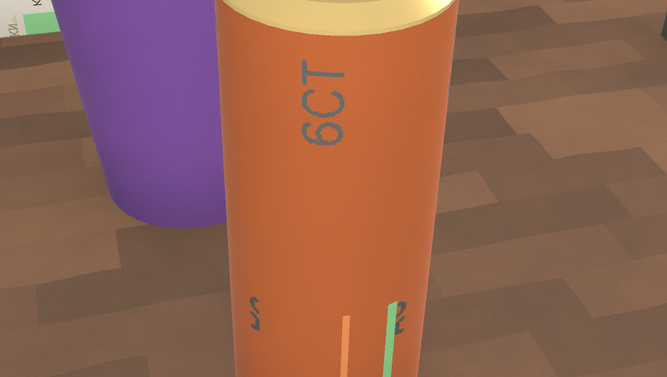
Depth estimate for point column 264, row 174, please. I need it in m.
0.212 m
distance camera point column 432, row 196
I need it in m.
0.229 m
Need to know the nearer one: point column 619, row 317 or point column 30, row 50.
point column 619, row 317
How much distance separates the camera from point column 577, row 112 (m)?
0.409 m
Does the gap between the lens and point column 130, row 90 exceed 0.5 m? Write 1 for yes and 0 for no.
0
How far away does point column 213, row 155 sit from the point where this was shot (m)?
0.321 m
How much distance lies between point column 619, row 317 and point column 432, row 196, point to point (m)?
0.113 m
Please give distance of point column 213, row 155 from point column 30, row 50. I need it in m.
0.165 m
